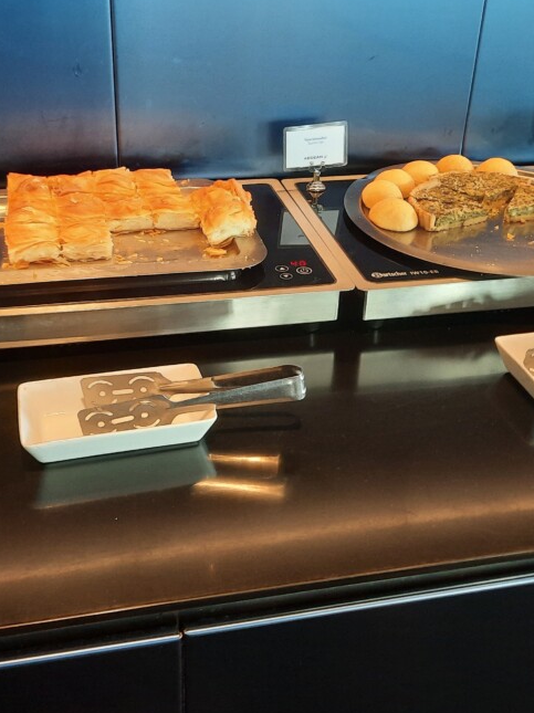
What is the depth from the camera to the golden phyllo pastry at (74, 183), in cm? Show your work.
Edges: (49, 187), (94, 181)
Physical size across the view ≈ 6.5 cm
Apparent size = √((94 − 49)² + (187 − 181)²) = 45 px
Focal length ≈ 800 px
Distance = focal length × physical size ÷ apparent size = 800 × 6.5 ÷ 45 = 115.6 cm
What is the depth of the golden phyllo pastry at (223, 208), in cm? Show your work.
Edges: (215, 180), (235, 238)
Physical size across the view ≈ 8.1 cm
Apparent size = √((235 − 215)² + (238 − 180)²) = 61 px
Distance = focal length × physical size ÷ apparent size = 800 × 8.1 ÷ 61 = 106.2 cm
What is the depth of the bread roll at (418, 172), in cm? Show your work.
Edges: (402, 170), (439, 170)
Physical size across the view ≈ 5.8 cm
Apparent size = 439 − 402 = 37 px
Distance = focal length × physical size ÷ apparent size = 800 × 5.8 ÷ 37 = 125.4 cm
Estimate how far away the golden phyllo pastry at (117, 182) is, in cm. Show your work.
Edges: (94, 183), (135, 183)
Physical size across the view ≈ 5.9 cm
Apparent size = 135 − 94 = 41 px
Distance = focal length × physical size ÷ apparent size = 800 × 5.9 ÷ 41 = 115.1 cm
